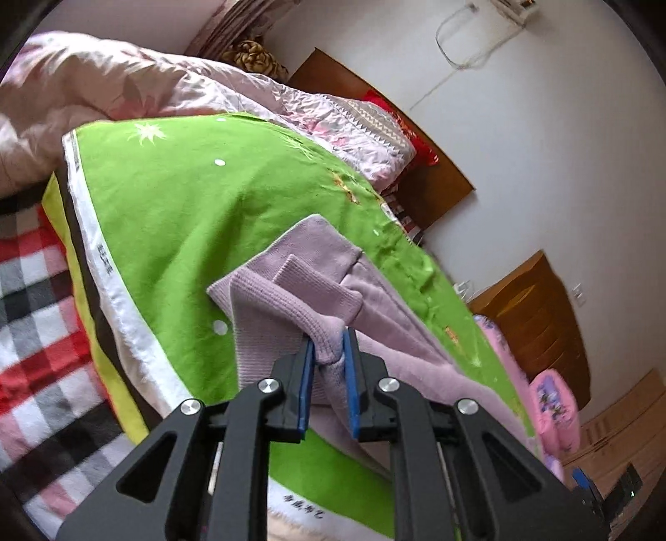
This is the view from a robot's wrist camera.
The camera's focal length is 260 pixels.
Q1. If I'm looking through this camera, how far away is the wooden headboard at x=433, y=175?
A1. 56.2 inches

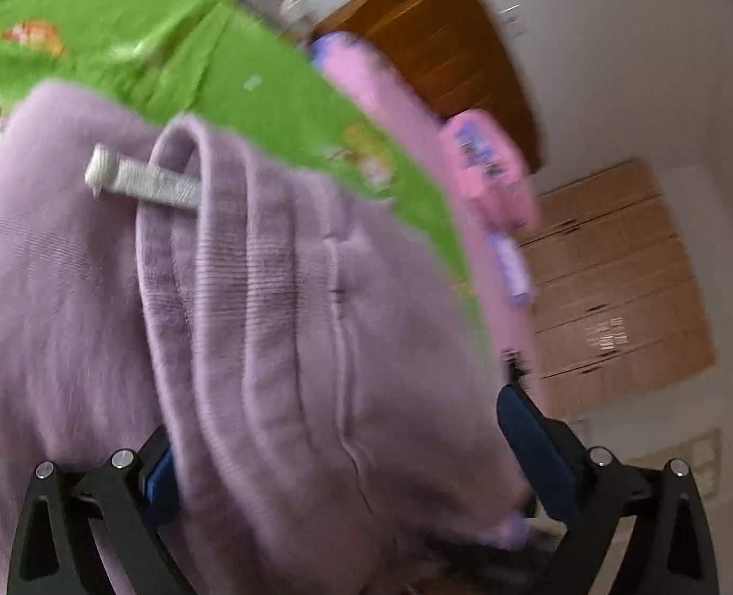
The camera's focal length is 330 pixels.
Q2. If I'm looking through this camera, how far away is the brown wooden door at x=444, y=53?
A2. 46.3 inches

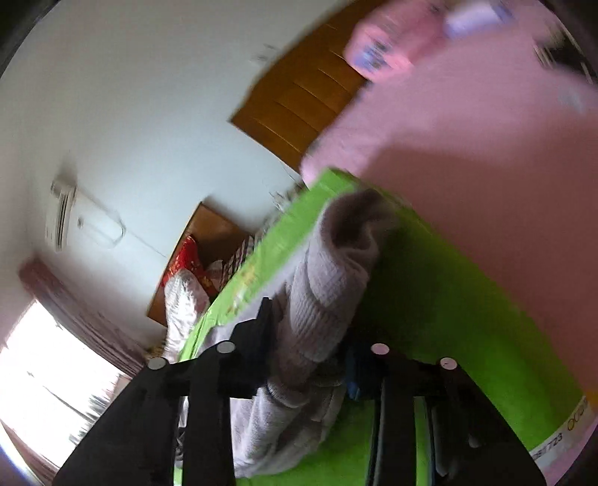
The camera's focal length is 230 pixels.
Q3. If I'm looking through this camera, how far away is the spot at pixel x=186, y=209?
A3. 65.1 inches

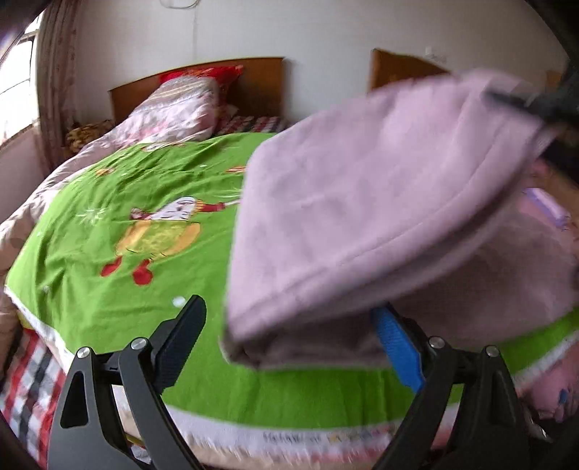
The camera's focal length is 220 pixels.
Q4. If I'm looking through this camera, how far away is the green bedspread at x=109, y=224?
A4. 8.6 inches

